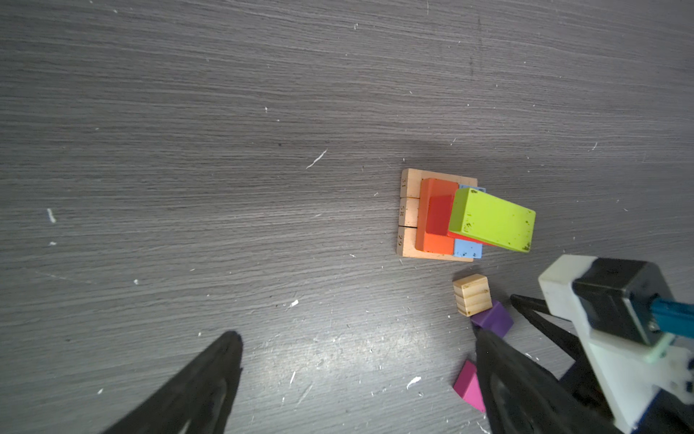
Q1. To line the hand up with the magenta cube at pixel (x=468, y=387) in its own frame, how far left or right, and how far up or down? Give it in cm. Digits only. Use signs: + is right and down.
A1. (10.9, 15.5)

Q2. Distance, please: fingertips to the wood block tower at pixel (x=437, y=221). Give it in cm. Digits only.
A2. 12.5

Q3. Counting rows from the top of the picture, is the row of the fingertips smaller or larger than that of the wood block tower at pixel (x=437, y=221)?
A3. larger

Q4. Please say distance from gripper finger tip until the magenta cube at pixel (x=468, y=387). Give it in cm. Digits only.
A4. 20.2

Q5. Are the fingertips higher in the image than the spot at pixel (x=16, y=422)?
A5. yes

